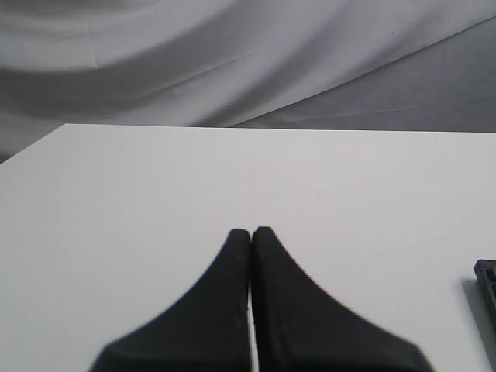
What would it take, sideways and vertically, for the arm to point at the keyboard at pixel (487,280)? Right by 19.3 centimetres / down by 12.2 centimetres
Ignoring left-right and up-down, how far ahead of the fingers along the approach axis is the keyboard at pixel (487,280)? 15.9 centimetres
